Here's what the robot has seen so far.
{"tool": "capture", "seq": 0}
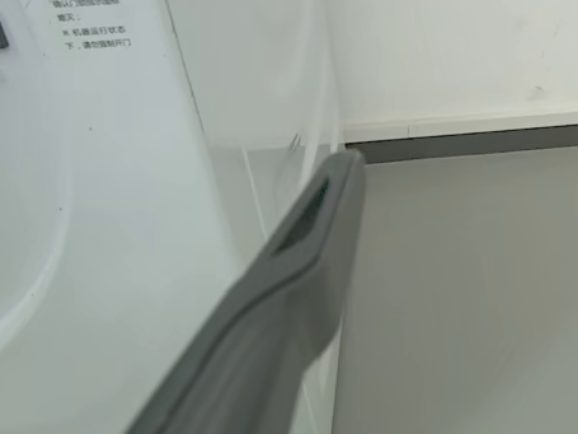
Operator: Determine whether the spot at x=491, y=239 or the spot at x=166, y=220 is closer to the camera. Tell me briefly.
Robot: The spot at x=166, y=220.
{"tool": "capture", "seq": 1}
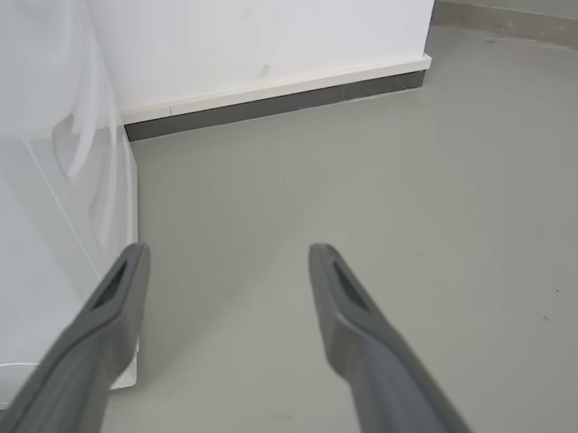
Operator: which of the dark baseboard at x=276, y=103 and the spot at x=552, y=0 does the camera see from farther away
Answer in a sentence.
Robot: The farther one is the spot at x=552, y=0.
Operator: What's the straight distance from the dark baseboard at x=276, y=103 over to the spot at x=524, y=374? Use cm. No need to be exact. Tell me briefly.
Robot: Roughly 68 centimetres in a straight line.
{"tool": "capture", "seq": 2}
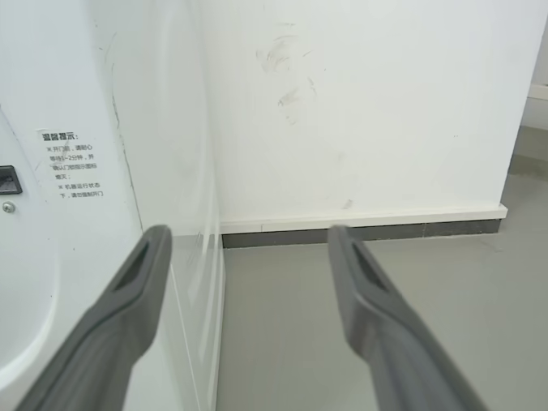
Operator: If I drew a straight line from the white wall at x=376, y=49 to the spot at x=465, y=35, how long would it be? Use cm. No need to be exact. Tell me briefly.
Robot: Estimated: 17 centimetres.
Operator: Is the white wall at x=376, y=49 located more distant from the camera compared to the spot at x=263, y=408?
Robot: yes
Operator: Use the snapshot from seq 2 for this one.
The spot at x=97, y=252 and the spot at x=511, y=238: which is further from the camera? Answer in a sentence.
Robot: The spot at x=511, y=238 is the more distant one.
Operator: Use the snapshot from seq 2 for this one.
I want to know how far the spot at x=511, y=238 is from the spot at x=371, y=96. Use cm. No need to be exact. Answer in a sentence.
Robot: That's roughly 51 centimetres.
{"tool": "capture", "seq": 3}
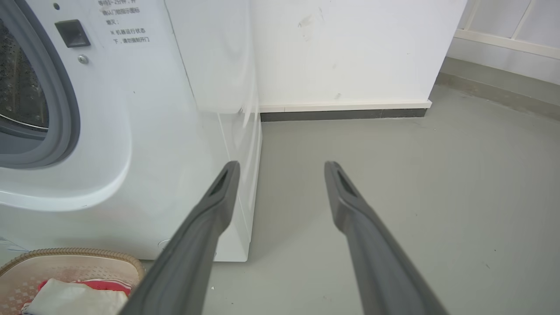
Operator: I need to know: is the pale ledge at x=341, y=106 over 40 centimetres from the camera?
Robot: yes
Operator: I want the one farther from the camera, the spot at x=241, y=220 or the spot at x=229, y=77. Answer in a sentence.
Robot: The spot at x=241, y=220 is the farther one.
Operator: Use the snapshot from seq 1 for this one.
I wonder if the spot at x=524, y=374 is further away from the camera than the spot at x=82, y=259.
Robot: yes
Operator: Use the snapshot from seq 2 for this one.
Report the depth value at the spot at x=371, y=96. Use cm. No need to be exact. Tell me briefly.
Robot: About 86 centimetres from the camera.
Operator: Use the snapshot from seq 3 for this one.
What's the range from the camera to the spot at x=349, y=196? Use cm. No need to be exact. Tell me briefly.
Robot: About 9 centimetres from the camera.
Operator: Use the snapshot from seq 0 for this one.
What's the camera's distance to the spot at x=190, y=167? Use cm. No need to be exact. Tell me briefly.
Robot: Around 36 centimetres.
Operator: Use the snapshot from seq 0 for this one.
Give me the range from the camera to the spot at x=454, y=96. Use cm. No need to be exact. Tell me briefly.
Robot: Depth: 97 centimetres.
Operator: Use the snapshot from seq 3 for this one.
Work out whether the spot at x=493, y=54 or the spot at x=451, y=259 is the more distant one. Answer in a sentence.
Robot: The spot at x=493, y=54 sits farther back.
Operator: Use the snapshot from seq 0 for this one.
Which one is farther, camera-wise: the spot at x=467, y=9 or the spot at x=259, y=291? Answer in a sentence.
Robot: The farther one is the spot at x=467, y=9.
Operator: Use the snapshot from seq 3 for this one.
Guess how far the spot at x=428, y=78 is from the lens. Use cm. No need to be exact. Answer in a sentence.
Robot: It's roughly 79 centimetres from the lens.
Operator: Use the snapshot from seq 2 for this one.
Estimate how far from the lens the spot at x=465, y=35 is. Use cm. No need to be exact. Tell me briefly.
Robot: Roughly 81 centimetres.
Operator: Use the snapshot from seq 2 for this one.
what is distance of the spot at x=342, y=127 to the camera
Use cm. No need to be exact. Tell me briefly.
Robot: Looks like 89 centimetres.
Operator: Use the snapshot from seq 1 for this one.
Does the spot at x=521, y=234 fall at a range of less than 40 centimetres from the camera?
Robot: no
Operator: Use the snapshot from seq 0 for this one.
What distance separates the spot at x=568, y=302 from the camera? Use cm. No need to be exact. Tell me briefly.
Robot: 73 centimetres or so.
